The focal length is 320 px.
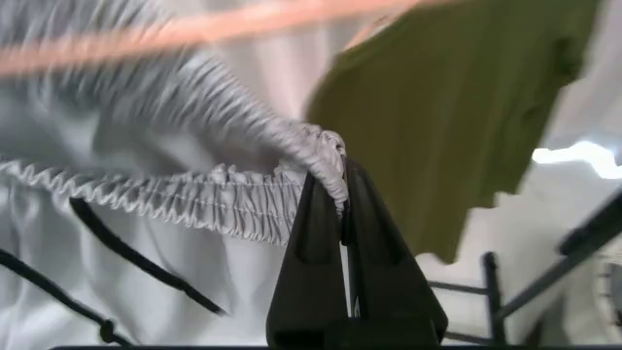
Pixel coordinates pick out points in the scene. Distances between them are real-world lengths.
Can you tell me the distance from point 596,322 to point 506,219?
659mm

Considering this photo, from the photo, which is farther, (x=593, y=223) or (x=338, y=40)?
(x=338, y=40)

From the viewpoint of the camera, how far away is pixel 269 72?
3.914ft

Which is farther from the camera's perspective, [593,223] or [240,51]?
[240,51]

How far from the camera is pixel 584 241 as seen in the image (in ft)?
1.65

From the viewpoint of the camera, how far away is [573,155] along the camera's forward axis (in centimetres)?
116.1

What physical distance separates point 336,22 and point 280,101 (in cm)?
40.8

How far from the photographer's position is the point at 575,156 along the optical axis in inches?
45.69

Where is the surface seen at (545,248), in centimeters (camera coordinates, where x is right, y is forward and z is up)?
(79.2, 101.3, -24.0)

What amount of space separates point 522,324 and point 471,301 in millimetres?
137

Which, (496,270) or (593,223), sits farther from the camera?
(496,270)

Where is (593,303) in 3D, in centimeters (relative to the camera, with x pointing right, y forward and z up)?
(47.8, 50.8, -21.3)

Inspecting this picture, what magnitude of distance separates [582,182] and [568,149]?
134 mm

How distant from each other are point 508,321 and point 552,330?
29.5 cm

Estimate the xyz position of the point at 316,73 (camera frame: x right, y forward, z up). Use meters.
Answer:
(0.032, 1.142, 0.379)

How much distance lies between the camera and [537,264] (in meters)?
0.98

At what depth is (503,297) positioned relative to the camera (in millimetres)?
939

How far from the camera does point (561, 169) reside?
117.6 centimetres

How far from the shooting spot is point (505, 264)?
3.288 feet

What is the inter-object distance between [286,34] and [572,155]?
1165 millimetres

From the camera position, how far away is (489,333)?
0.90 metres
